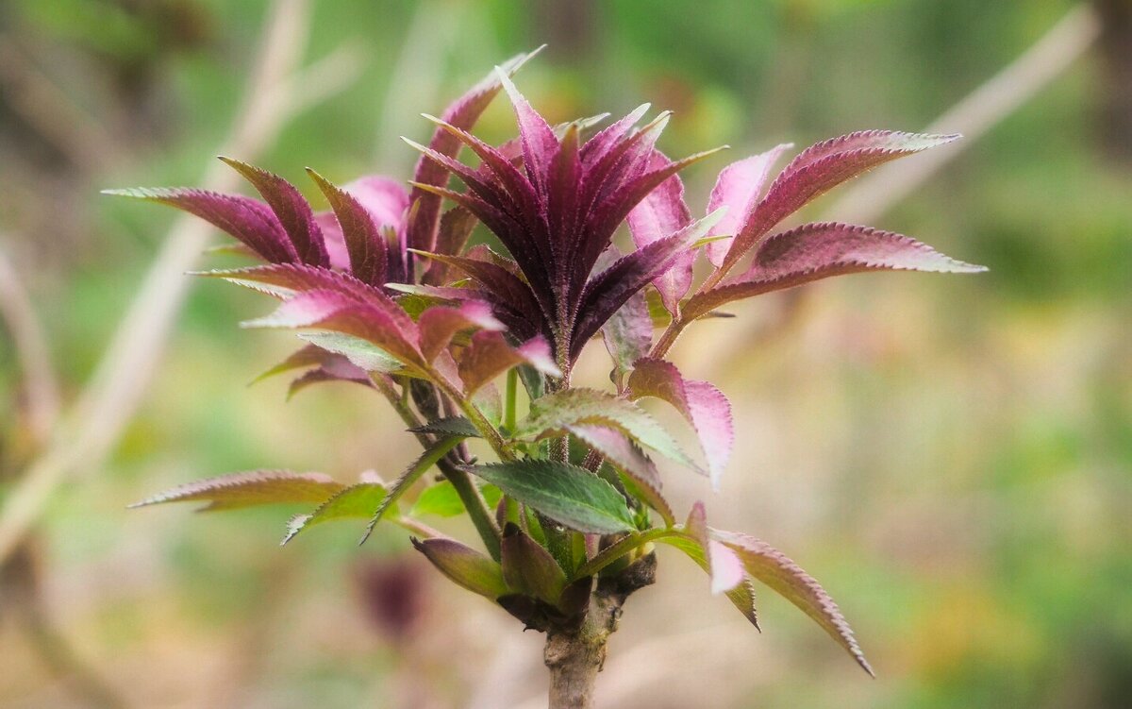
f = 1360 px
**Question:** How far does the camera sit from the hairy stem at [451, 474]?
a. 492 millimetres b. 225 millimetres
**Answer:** b

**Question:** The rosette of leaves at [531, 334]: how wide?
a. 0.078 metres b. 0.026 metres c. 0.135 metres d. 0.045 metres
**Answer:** c

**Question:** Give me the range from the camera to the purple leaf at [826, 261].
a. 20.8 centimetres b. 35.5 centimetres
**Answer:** a

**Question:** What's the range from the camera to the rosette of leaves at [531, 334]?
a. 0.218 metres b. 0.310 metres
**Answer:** a

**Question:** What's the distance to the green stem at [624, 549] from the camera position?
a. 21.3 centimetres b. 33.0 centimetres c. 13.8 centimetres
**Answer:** a

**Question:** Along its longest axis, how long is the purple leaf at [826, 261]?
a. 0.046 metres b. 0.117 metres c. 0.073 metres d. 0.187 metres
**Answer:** a

